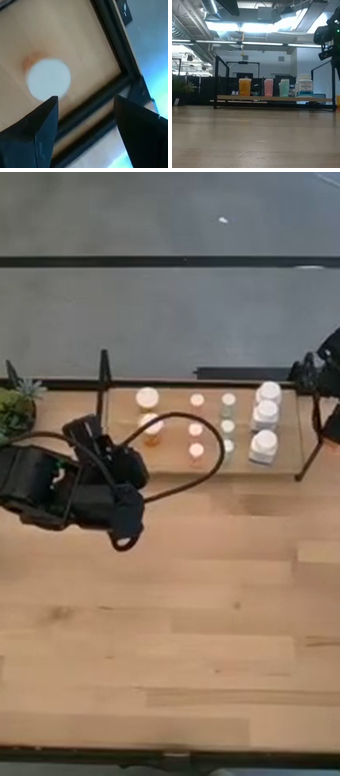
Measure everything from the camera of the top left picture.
To line the hand up with the orange bottle at column 48, row 78, how far left or right, and how far up or down? Answer in a sentence. -> Adjust 1.2 inches to the left and 0.1 inches up.
Given the gripper's current pointing direction, how far ahead of the fingertips is the orange bottle at column 48, row 78? Tell me briefly. -> Roughly 2.0 inches.
